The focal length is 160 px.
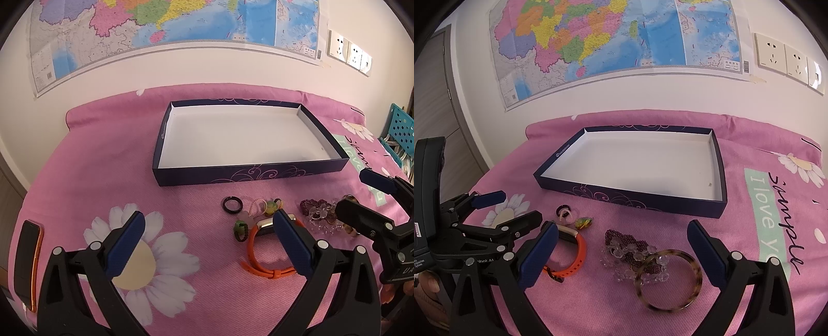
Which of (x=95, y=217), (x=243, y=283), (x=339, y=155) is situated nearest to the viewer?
(x=243, y=283)

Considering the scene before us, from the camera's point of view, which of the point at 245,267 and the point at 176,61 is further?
the point at 176,61

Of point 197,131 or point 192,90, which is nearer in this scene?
point 197,131

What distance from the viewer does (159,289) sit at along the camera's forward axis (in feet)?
0.350

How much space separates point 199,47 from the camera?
28.8 centimetres

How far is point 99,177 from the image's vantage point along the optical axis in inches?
7.79

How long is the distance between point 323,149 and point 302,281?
236 millimetres

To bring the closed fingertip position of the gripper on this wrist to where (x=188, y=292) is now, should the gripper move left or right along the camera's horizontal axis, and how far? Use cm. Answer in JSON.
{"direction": "left", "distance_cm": 1.8}

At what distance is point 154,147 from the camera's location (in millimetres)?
246

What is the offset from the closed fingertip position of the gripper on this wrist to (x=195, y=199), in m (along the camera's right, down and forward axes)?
(-0.014, 0.003, 0.048)

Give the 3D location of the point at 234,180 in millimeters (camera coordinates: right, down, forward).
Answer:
(32, 17, 193)

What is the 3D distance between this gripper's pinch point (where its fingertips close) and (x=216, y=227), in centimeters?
3.8

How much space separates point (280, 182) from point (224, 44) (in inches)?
12.57

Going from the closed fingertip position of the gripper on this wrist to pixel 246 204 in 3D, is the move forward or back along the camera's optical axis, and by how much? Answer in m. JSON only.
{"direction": "forward", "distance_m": 0.043}

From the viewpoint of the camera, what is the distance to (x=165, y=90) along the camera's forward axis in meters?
0.342

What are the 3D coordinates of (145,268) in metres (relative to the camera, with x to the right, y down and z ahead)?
(-0.060, 0.097, 0.120)

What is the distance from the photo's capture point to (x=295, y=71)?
0.324 metres

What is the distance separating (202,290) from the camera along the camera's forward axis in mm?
109

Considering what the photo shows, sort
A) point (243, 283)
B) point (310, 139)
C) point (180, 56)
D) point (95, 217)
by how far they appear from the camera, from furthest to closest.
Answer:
point (180, 56), point (310, 139), point (95, 217), point (243, 283)

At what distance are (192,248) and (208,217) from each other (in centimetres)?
3.8

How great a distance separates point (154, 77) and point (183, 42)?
111 millimetres

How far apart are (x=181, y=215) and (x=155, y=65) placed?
1.124 feet

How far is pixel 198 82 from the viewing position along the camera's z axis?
0.350 meters

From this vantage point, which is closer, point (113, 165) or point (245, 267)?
point (245, 267)

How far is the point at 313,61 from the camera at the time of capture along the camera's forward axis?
29.5 cm

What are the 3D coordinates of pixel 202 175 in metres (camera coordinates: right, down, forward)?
(-0.006, 0.010, 0.181)

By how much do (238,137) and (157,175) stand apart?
0.149 m
